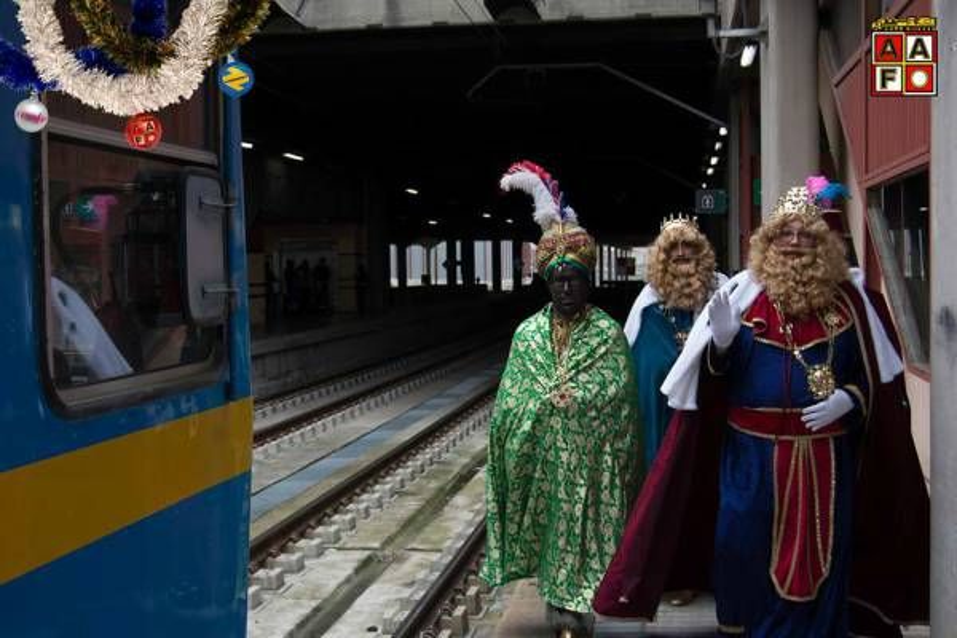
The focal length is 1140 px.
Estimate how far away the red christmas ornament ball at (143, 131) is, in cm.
260.5
